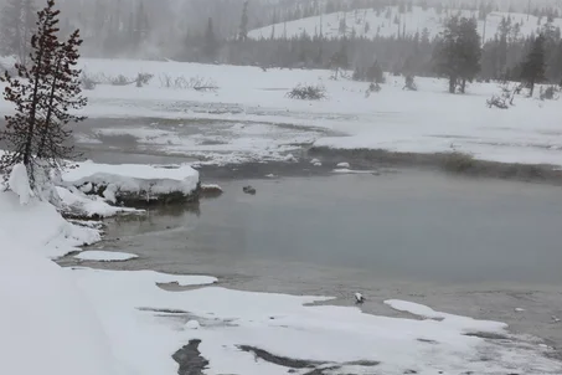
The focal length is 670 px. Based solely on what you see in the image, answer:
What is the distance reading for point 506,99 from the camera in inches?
2274

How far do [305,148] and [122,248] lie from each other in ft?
66.0

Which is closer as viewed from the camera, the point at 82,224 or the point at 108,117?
the point at 82,224

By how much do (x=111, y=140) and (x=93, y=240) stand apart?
1894 cm

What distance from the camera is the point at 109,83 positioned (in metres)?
75.3

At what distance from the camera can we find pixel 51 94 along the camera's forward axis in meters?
17.7

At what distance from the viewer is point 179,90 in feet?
230

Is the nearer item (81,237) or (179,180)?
(81,237)

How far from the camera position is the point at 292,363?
9544mm

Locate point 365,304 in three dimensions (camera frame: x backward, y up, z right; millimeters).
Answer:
(-12311, -2141, 1539)

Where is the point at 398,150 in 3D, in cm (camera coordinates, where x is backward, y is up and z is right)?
(-3414, 183, 592)

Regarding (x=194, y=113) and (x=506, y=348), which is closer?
(x=506, y=348)

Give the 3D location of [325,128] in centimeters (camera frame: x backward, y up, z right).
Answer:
(-4368, 379, 287)

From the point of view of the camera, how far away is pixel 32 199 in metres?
16.6

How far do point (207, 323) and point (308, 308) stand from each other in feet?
6.22

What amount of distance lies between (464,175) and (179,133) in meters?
17.1

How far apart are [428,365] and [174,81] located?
234 ft

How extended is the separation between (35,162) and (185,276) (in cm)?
598

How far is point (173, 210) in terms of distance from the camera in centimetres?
2045

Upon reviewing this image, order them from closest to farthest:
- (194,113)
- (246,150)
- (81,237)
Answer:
(81,237)
(246,150)
(194,113)

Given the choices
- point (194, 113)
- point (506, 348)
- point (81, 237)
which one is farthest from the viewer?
point (194, 113)

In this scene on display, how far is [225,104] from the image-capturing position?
59269 millimetres

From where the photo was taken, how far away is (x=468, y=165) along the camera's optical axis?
31170 mm
